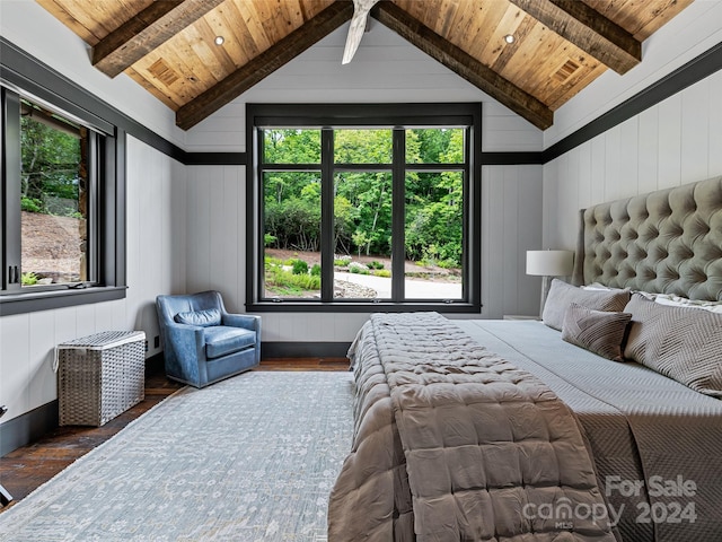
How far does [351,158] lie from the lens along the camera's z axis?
178 inches

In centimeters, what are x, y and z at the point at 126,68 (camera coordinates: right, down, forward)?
(-193, -167, 315)

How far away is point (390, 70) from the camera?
14.2 feet

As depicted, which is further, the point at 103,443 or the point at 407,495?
the point at 103,443

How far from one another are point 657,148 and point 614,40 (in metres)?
0.87

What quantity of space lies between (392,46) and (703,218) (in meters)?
3.48

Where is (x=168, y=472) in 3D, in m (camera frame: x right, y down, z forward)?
(-1.01, 1.06, 2.01)

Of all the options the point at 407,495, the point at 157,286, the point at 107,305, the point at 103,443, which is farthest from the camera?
the point at 157,286

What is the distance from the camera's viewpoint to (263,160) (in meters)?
4.55

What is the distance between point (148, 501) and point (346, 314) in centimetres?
285

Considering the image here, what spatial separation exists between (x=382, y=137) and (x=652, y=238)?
2936 millimetres

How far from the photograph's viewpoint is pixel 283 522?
163cm

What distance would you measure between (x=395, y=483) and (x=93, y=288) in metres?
2.91

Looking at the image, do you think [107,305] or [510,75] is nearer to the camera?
[107,305]

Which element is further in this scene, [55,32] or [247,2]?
[247,2]

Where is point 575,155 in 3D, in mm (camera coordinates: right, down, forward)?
(2089, -1124, 3711)

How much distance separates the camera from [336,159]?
4.52 metres

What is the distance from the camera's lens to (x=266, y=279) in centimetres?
461

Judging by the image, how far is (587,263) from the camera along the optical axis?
3.32m

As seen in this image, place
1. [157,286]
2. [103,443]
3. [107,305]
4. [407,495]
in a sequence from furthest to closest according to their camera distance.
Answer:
[157,286] > [107,305] > [103,443] > [407,495]

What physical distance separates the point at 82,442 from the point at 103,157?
2.28 meters

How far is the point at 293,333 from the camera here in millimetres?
4430

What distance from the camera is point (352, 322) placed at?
4.43 meters
